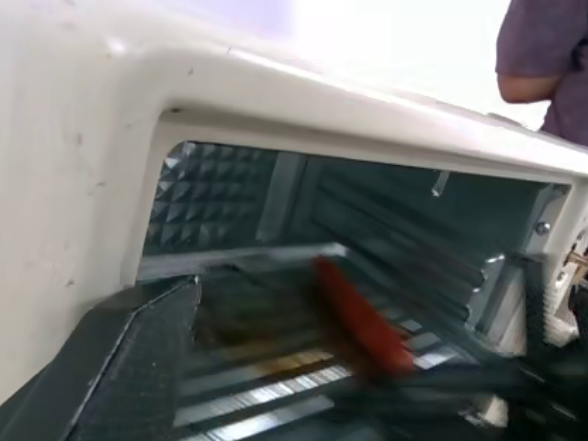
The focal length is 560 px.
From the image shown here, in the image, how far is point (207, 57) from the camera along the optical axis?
0.108 m

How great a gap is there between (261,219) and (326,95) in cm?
32.2

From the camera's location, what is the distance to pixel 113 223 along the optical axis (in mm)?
104

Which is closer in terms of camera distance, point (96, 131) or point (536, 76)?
point (96, 131)

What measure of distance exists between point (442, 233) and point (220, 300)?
0.543ft

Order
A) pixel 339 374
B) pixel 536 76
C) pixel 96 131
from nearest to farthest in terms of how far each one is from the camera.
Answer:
pixel 96 131 → pixel 339 374 → pixel 536 76

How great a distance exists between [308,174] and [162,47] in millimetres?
375

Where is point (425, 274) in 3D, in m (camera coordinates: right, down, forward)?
(0.099, 0.041, 0.413)

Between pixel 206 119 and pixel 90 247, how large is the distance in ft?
0.111

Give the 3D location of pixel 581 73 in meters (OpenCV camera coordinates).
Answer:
(0.470, -0.241, 0.884)

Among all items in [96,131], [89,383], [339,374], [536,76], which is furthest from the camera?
[536,76]

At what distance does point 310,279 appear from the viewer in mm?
427

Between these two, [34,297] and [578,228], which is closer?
[34,297]

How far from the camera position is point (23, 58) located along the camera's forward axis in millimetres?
98

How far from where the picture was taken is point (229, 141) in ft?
0.410

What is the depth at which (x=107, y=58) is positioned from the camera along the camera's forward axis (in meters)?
0.097

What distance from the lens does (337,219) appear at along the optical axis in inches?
18.70

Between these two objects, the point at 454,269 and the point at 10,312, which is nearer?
the point at 10,312

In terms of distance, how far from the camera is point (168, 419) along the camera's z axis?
8.6 centimetres

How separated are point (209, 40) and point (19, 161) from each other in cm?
4.0

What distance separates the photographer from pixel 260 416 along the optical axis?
272mm

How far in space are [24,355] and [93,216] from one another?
29 millimetres

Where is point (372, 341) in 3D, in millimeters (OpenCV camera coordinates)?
(49, 76, 338)
